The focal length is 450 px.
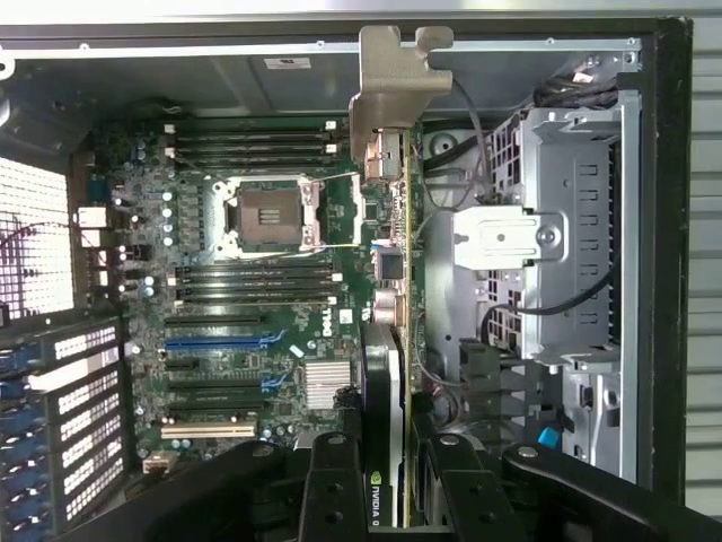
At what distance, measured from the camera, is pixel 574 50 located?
27.2 cm

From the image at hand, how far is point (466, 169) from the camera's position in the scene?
43.1cm

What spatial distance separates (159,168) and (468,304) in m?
0.319

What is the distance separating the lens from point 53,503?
12.30 inches

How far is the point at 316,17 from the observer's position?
25.8cm

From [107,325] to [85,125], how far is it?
0.169 meters

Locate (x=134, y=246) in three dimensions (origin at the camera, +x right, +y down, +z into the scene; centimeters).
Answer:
(-20.4, -2.7, 40.1)

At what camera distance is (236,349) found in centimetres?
41.8

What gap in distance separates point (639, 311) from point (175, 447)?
402mm

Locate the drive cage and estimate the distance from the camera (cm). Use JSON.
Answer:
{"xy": [564, 226], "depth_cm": 33.9}

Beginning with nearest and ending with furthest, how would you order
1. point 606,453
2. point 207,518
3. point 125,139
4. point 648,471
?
1. point 207,518
2. point 648,471
3. point 606,453
4. point 125,139

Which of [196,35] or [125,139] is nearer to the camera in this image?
[196,35]

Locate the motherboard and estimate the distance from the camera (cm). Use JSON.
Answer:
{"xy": [247, 281], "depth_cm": 41.3}

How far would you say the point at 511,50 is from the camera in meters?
0.270

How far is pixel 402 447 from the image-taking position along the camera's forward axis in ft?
0.432

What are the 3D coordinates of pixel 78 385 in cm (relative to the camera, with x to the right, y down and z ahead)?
(-22.2, 8.6, 34.6)

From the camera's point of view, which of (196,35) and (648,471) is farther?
(648,471)

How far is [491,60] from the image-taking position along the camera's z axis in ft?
0.947

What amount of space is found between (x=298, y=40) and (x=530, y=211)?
20.5 cm

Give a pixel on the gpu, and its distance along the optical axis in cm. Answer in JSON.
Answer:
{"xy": [390, 340], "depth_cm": 14.5}
